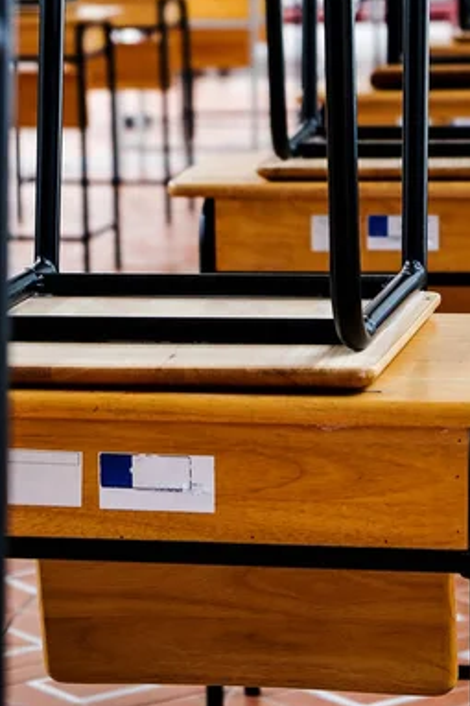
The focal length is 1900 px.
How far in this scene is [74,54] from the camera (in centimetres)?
607

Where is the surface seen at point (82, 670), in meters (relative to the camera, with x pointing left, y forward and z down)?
(0.16, 2.05, 0.34)

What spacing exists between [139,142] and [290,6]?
1.77 metres

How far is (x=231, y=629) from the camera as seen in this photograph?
78.8 inches

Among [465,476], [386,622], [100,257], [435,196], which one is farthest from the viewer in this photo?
[100,257]

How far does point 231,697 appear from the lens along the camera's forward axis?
9.37 ft

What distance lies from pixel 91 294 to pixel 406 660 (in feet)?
1.64

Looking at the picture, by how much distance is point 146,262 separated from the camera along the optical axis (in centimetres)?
648

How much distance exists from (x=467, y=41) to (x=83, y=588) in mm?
3046

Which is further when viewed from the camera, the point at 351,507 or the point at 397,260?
the point at 397,260

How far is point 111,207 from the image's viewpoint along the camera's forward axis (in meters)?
7.86

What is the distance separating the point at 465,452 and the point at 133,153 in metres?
8.19

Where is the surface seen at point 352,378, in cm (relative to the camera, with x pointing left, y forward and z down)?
(-10, 155, 2)

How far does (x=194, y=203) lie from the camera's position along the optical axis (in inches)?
315

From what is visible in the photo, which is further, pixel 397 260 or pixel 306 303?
pixel 397 260

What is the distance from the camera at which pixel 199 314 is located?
1715 mm

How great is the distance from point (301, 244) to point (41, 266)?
85 centimetres

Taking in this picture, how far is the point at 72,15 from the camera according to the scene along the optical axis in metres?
6.04

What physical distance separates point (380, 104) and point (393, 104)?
26 mm

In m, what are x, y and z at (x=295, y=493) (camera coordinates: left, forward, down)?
(-0.05, 1.58, 0.12)

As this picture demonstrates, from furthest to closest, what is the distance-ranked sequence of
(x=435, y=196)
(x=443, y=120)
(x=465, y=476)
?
(x=443, y=120) > (x=435, y=196) > (x=465, y=476)

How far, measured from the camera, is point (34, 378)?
1600 millimetres
